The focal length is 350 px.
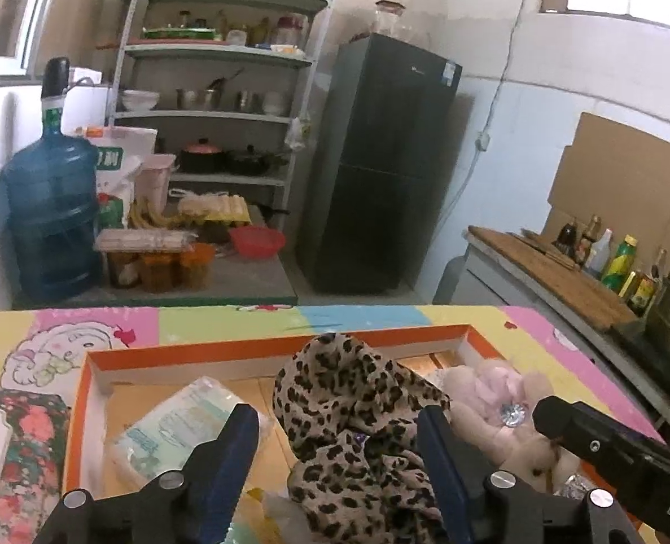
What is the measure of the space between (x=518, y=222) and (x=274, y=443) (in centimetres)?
169.6

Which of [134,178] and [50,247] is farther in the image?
[134,178]

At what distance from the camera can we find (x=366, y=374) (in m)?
0.14

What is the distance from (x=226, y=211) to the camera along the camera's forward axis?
4.211ft

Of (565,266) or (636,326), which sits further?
(565,266)

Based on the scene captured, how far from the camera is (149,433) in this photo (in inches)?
5.42

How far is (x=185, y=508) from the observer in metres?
0.06

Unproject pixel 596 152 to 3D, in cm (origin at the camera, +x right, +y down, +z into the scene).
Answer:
(107.7, -54.9, 109.5)

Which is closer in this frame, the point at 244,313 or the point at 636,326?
the point at 244,313

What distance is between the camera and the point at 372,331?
25.0 centimetres

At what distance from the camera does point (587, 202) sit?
3.773ft

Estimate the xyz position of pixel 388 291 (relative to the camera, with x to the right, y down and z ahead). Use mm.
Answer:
(340, 123, 2222)

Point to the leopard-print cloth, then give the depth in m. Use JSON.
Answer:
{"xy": [347, 416], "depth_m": 0.134}

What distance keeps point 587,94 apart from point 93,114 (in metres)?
2.16

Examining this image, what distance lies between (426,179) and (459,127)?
0.42m

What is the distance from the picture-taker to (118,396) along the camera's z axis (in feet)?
0.58

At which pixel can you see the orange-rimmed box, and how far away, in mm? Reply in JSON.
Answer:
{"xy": [82, 387], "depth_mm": 146}

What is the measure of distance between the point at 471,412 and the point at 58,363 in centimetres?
27.6

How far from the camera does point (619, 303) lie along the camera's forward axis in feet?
2.81
